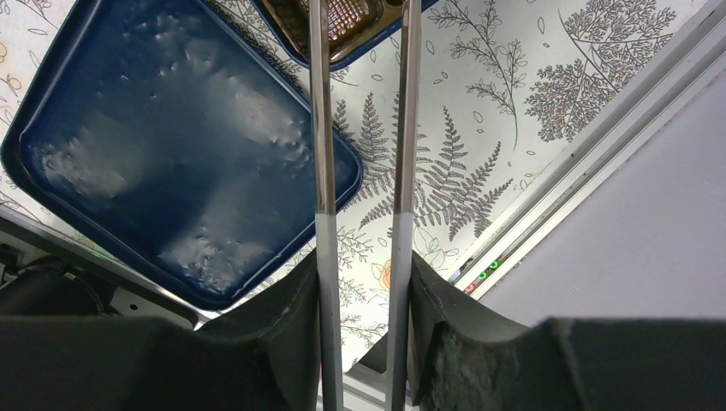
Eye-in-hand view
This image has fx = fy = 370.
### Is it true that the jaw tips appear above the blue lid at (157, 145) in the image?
no

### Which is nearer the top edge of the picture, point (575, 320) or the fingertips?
the fingertips

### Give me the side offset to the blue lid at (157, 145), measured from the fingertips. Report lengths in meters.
0.138 meters left

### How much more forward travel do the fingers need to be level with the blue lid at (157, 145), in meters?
0.107 meters

